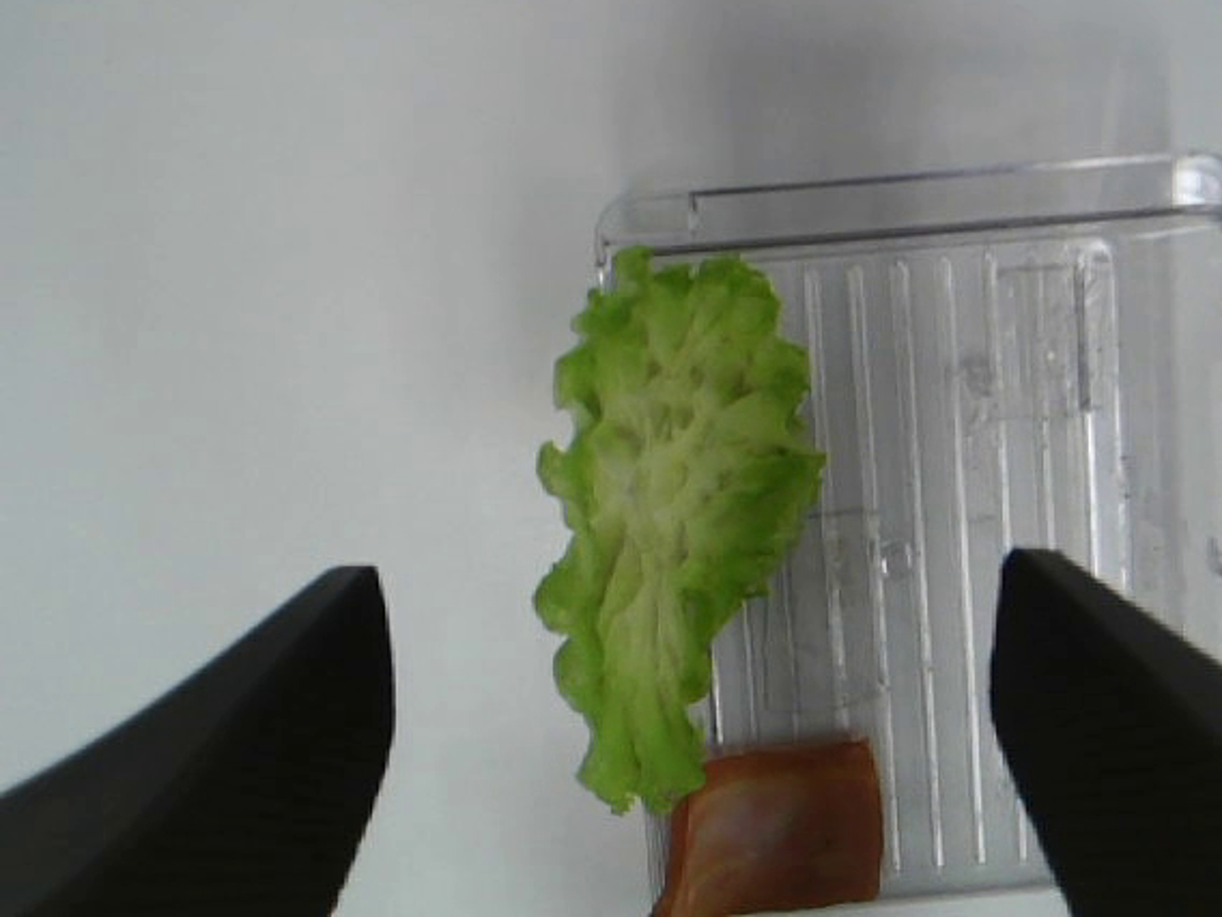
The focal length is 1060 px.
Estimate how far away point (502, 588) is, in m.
0.271
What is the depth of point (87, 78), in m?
0.254
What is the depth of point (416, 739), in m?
0.275
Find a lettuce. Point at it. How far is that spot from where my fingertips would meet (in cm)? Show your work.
Where the fingertips would meet: at (683, 632), depth ≈ 12.1 cm
Lettuce: at (685, 476), depth ≈ 23.7 cm
Forward = object depth - fingertip depth = 23.7 - 12.1 = 11.6 cm
Right of the fingertips ≈ 0.0 cm
Down from the fingertips ≈ -0.4 cm
Distance = sqrt(forward^2 + right^2 + down^2) = sqrt(11.6^2 + 0.0^2 + (-0.4)^2) = 11.6 cm
